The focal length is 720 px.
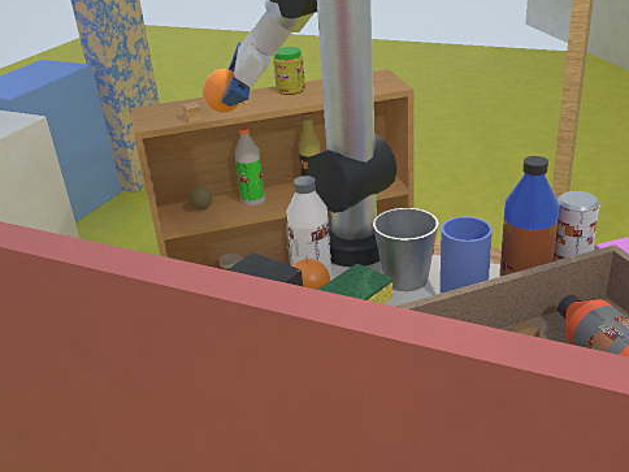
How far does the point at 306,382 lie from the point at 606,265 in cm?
73.8

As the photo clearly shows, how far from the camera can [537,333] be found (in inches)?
34.15

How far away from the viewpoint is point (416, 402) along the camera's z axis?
0.927 ft

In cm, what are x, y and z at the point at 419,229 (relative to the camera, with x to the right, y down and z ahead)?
(15.1, -0.9, 103.2)

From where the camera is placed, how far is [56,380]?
1.298 ft

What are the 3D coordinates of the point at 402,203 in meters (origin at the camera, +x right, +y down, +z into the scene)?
(0.260, -0.096, 2.123)

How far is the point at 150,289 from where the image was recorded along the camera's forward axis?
1.056 ft

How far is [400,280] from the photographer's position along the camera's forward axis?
100.0 centimetres

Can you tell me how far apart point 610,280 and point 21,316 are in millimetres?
788

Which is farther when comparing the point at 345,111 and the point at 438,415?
the point at 345,111

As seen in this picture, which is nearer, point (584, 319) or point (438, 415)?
point (438, 415)

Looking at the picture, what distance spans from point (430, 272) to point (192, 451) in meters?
0.721

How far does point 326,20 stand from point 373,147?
0.638 feet

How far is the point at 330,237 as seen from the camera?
3.576 feet

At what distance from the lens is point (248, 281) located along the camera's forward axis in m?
0.314

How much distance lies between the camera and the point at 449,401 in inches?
10.81
